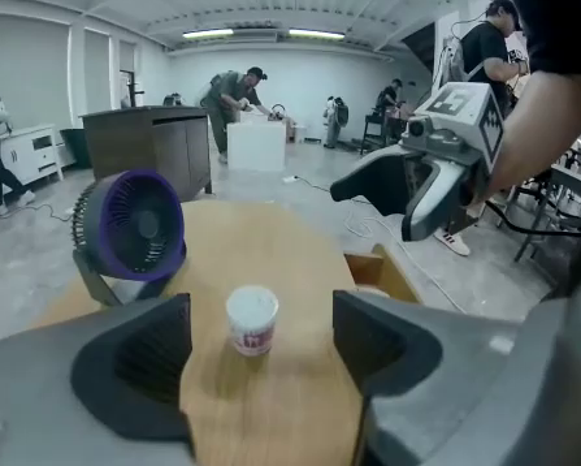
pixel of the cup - column 251, row 320
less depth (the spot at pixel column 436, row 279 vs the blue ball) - Blue ball not found.
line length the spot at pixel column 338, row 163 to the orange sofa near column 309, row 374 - Not in this picture.
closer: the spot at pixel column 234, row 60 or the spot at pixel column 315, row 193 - The spot at pixel column 315, row 193.
